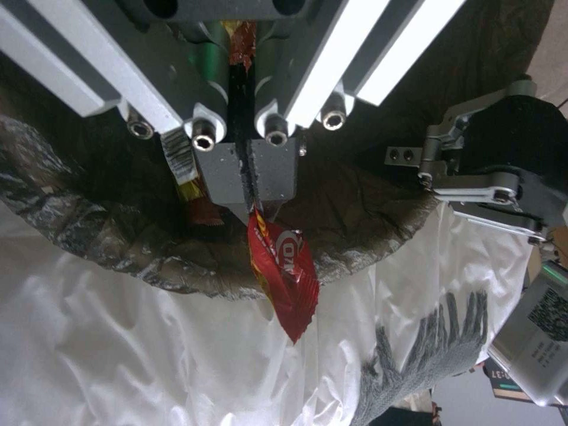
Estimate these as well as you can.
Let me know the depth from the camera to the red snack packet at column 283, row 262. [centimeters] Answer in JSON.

{"value_cm": 14.0}

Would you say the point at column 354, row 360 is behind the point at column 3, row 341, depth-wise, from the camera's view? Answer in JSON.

{"value": true}

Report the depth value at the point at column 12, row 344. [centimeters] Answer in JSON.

{"value_cm": 26.7}

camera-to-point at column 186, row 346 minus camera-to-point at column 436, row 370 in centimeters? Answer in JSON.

{"value_cm": -25.0}

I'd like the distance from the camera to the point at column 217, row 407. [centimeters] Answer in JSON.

{"value_cm": 33.9}

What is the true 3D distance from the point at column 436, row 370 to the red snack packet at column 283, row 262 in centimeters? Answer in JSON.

{"value_cm": 59.2}

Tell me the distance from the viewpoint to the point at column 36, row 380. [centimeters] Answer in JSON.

{"value_cm": 27.6}

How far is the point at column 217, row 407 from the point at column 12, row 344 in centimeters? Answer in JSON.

{"value_cm": 20.9}

